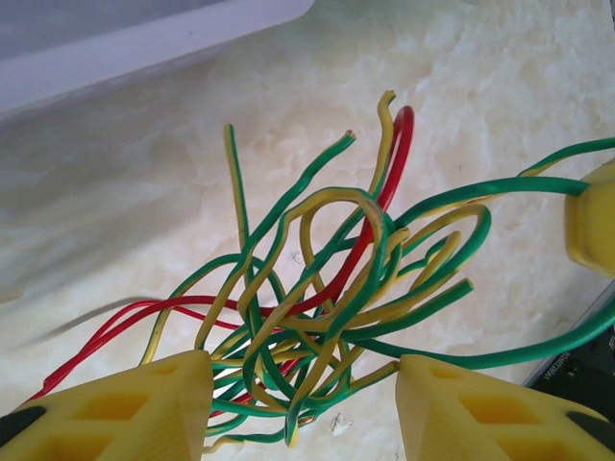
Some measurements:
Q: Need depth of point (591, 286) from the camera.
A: Somewhere near 0.393 metres.
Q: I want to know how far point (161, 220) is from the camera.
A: I'd say 0.186 metres.
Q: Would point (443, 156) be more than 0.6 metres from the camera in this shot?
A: no
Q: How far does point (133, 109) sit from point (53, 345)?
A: Looks like 0.113 metres.
